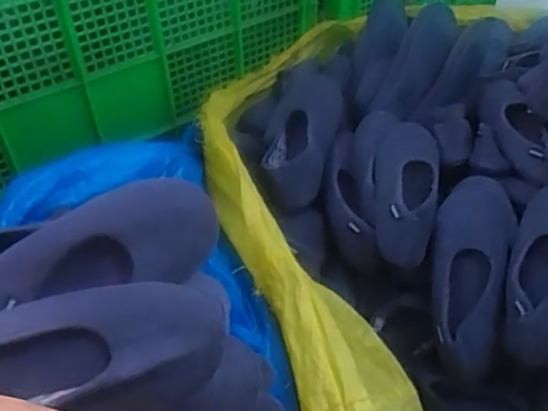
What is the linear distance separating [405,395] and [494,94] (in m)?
0.56

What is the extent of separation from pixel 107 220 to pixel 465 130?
0.66m

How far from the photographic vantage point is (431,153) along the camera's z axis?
2.924ft

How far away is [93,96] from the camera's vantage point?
1009 millimetres

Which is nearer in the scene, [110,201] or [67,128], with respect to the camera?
[110,201]

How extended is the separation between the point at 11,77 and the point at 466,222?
71.0cm

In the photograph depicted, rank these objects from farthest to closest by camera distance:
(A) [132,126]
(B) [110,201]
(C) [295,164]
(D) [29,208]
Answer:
(A) [132,126] → (C) [295,164] → (D) [29,208] → (B) [110,201]

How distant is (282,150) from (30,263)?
546 mm

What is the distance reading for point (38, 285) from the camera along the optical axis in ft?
1.66

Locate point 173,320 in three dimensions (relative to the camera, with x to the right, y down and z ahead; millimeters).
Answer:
(-81, 92, 472)

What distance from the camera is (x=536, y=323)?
2.371 ft

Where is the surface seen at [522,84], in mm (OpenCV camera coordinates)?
(434, -212, 994)

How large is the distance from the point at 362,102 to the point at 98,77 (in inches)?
18.25

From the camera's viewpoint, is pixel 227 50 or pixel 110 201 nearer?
pixel 110 201

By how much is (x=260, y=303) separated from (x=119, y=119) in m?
0.50

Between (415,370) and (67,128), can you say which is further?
(67,128)

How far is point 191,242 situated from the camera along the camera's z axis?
53.3 cm

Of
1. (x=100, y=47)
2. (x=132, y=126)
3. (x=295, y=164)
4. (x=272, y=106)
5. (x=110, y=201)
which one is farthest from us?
(x=272, y=106)

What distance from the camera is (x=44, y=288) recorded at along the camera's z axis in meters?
0.50

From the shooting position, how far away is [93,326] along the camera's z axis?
475mm

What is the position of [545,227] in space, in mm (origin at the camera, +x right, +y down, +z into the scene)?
(384, 31, 803)

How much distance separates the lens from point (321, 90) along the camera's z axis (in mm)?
1065

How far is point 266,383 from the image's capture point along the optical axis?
1.816 ft
